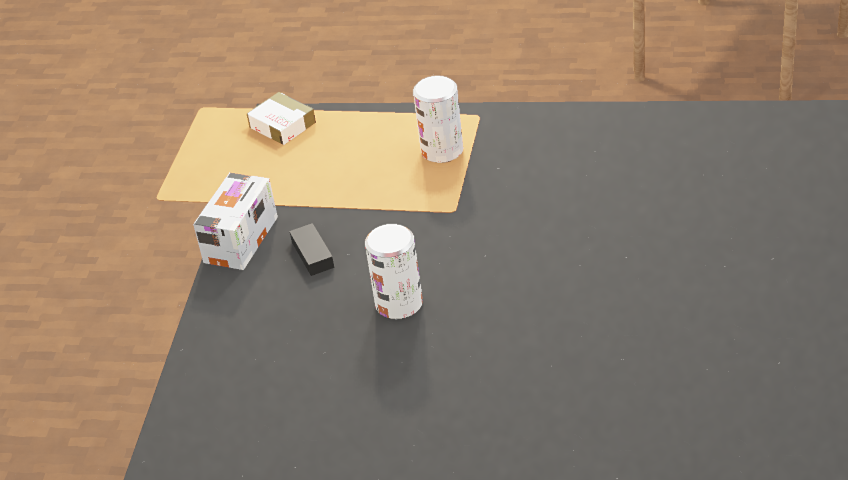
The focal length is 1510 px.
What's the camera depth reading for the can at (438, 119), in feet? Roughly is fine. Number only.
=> 7
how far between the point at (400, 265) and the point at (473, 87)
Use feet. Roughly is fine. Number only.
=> 6
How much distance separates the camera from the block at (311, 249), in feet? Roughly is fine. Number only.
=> 7
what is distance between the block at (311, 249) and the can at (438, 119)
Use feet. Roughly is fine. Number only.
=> 1
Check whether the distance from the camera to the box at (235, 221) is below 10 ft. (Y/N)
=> Y
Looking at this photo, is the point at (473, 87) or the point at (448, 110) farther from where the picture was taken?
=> point at (473, 87)
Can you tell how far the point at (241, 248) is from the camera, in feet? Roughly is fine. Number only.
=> 7
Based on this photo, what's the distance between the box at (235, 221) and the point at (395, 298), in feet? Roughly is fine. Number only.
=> 1
